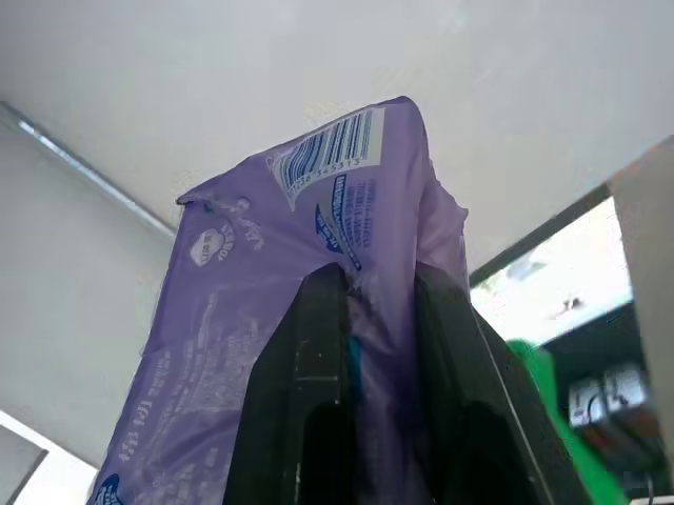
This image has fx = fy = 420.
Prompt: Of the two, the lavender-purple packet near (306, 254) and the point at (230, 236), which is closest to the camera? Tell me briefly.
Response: The lavender-purple packet near (306, 254), by the look of it.

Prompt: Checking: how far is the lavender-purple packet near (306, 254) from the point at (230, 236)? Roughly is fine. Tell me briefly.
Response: Around 44 mm.

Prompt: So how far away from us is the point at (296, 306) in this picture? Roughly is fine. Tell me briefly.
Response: Looks like 73 mm.

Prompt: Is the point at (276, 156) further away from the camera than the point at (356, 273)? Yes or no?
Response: yes

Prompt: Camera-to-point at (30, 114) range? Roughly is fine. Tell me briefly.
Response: 847 mm, roughly.

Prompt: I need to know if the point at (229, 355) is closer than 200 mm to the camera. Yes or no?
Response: yes

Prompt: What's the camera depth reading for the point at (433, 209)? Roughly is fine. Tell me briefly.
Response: It's about 103 mm away.

